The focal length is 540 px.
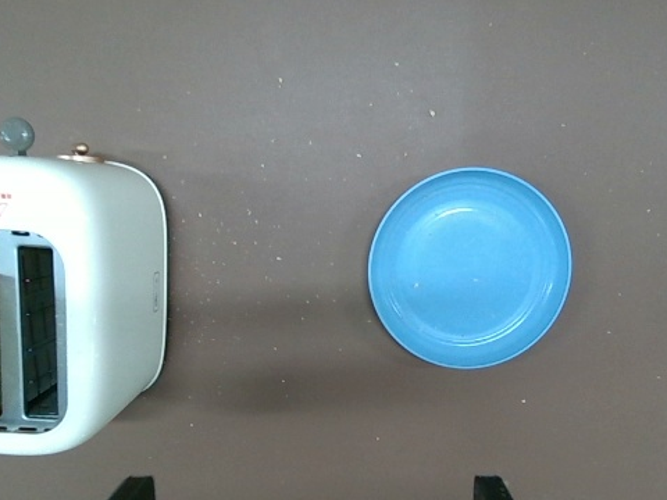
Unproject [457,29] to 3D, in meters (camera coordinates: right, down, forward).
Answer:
(0.118, -0.208, 0.519)

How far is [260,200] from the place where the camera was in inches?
21.18

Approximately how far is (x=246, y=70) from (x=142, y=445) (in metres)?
0.400

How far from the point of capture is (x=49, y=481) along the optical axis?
1.880 ft

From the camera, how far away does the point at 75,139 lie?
0.533 meters

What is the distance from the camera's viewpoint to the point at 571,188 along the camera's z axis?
533mm

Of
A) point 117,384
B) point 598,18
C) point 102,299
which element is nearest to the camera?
point 102,299

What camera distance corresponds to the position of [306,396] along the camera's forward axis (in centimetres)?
55.9

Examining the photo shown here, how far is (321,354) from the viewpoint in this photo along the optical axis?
55.4cm

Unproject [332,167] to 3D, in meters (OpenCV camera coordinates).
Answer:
(0.000, -0.080, 0.534)

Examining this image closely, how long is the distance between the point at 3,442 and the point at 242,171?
0.303 m

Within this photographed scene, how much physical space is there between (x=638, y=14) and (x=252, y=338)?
1.611 ft

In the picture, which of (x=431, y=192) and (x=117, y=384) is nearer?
(x=117, y=384)

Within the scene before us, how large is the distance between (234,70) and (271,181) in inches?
4.31

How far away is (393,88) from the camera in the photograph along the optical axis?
52.5cm

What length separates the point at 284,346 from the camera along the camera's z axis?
1.817 feet

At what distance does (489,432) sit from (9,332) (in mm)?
458

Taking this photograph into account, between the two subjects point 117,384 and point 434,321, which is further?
point 434,321

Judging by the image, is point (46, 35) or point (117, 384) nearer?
point (117, 384)

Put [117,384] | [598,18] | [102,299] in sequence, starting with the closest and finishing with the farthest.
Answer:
1. [102,299]
2. [117,384]
3. [598,18]

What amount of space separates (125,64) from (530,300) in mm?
455

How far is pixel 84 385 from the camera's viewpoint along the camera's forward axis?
0.393 meters

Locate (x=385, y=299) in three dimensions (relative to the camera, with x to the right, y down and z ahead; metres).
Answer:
(0.052, 0.049, 0.532)
